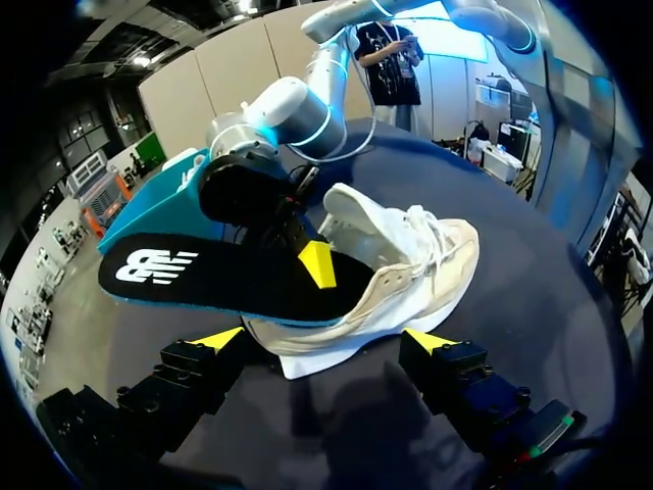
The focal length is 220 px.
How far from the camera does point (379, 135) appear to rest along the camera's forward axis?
67.0 centimetres

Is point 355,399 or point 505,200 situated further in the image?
point 505,200

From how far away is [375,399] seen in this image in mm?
172

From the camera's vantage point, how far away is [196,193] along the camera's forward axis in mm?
330

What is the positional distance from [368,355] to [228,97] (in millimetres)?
2465

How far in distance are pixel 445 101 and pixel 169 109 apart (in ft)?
10.361

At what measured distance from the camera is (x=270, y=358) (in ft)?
0.736

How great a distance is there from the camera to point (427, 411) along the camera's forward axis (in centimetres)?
14.9

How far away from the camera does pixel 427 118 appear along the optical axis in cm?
195.7

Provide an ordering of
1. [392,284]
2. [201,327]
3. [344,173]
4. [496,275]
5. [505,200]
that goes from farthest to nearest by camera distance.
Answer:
[344,173], [505,200], [201,327], [496,275], [392,284]

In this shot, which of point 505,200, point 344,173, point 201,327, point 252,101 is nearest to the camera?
point 201,327

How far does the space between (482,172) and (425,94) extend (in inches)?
84.48

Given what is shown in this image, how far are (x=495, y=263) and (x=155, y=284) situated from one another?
0.371 m

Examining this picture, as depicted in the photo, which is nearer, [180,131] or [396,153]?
[396,153]

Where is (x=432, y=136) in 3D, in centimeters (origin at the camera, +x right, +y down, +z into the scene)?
(131.2, -138.9, 213.2)

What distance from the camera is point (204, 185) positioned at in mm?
169

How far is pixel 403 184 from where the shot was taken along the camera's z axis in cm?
41.9

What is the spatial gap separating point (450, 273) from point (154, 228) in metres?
0.473

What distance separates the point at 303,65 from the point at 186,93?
4.207 ft

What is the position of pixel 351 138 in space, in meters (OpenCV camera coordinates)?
(0.095, -0.396, 0.689)

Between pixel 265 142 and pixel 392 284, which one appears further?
pixel 265 142

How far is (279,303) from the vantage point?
132mm

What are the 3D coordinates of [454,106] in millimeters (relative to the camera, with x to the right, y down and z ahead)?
(1590, -1754, 1844)
